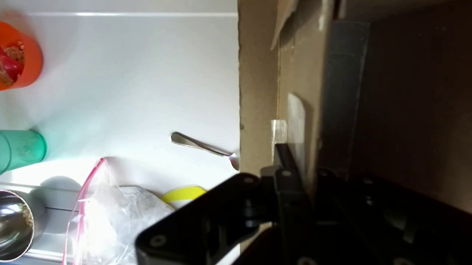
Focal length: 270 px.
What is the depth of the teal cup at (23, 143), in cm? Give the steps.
Physical size ≈ 6.5 cm
Edges: (23, 130), (23, 166)
Size in the image = 166 - 130 = 36 px
Depth = focal length * physical size / size in the image = 270 * 6.5 / 36 = 48.8 cm
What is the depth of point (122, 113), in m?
0.489
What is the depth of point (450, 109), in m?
0.167
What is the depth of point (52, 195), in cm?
51.9
